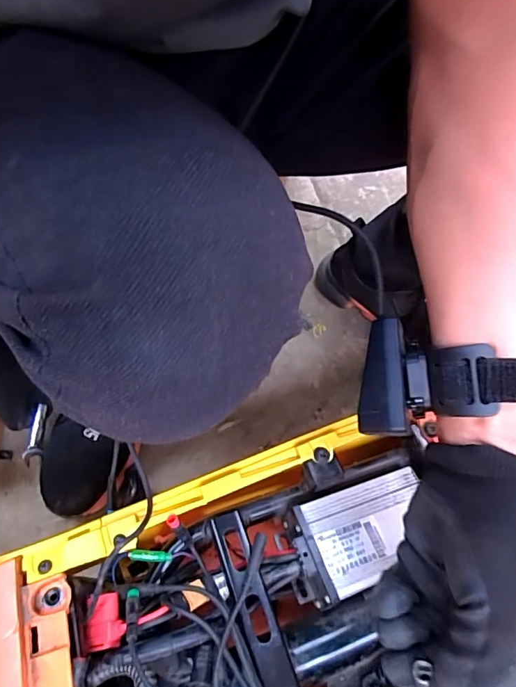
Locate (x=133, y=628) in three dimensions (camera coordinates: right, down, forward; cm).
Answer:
(-7.9, 17.9, 28.1)

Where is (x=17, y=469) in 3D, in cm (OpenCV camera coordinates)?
(-30.0, 15.7, 55.8)

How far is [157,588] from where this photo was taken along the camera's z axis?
1.026ft

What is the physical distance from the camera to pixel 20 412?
0.508 metres

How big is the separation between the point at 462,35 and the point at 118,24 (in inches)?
6.95

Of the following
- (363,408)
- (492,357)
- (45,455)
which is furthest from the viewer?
(45,455)

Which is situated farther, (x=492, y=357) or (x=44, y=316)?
(x=492, y=357)

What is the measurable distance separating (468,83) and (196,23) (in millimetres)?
166

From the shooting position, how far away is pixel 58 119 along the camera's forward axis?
17.6 centimetres

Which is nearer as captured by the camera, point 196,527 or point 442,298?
point 442,298

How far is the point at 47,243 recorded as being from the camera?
0.151 m

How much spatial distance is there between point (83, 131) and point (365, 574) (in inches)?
12.25

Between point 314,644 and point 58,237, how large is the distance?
1.011 ft

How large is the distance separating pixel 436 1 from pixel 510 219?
107 millimetres

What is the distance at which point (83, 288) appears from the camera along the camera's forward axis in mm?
142

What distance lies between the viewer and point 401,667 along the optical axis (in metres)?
0.239

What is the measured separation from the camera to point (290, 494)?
0.358 m

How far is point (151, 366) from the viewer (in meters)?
0.149

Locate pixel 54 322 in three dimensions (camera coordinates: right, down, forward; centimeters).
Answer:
(-6.7, -0.7, 14.9)

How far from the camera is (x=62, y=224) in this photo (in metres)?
0.149

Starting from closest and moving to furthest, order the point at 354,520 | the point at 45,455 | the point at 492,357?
the point at 492,357, the point at 354,520, the point at 45,455

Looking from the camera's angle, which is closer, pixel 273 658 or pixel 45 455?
pixel 273 658

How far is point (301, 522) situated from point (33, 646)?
0.186 meters
